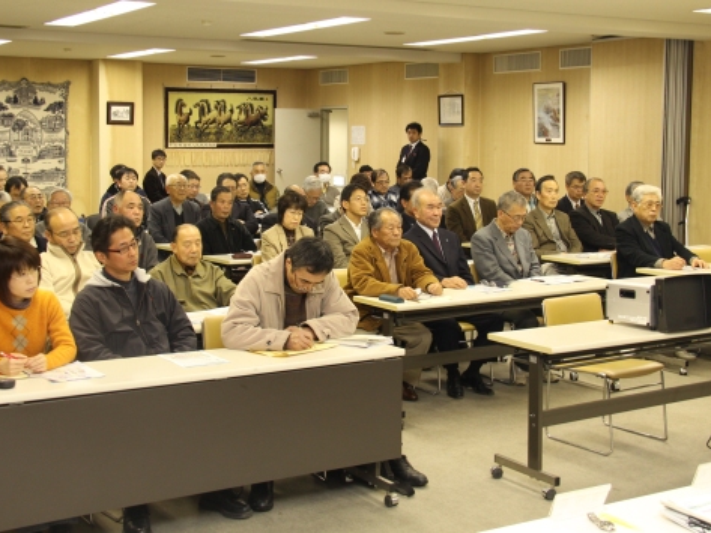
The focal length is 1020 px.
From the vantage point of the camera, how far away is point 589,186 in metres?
9.61

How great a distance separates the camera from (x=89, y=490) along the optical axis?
4.08m

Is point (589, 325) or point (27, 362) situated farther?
point (589, 325)

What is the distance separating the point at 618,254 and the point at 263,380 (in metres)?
4.54

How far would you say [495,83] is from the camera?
577 inches

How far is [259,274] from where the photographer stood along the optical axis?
495 cm

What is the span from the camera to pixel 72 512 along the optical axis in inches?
159

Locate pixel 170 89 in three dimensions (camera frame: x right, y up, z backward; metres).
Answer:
(-3.16, 3.03, -17.38)

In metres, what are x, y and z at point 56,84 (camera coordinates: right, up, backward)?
(-4.75, 2.89, -16.17)

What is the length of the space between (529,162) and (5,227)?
8995 mm

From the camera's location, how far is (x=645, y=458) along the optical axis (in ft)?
18.4

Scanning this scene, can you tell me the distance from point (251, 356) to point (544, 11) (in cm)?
636

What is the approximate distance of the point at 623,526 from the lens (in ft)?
8.71

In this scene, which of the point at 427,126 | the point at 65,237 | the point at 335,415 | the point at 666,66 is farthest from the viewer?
the point at 427,126

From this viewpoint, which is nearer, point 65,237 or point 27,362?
point 27,362

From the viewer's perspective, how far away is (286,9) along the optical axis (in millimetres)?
9603

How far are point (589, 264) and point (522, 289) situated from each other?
2.11 metres

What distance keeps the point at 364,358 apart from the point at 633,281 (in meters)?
1.62

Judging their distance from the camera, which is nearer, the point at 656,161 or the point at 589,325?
the point at 589,325

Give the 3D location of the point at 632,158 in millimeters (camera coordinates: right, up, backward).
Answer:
(3204, 1254, -11782)

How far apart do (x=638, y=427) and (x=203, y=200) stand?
7.13 metres

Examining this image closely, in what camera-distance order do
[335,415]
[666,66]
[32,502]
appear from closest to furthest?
1. [32,502]
2. [335,415]
3. [666,66]

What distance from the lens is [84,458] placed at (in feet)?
13.3
